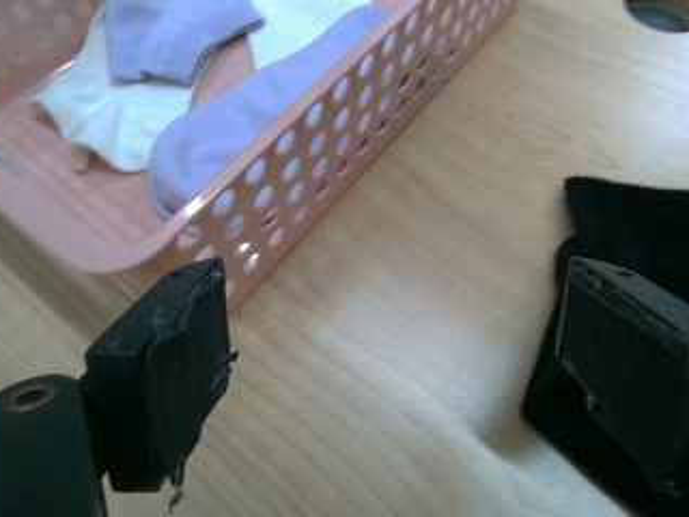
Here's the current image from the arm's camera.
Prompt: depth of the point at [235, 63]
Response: Close to 27.4 cm.

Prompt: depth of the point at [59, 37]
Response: Close to 27.0 cm.

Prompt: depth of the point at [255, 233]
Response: Close to 18.0 cm.

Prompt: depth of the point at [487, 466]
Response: Close to 17.5 cm.

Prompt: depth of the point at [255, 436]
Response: Close to 18.5 cm.

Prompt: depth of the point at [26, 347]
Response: Close to 20.8 cm.

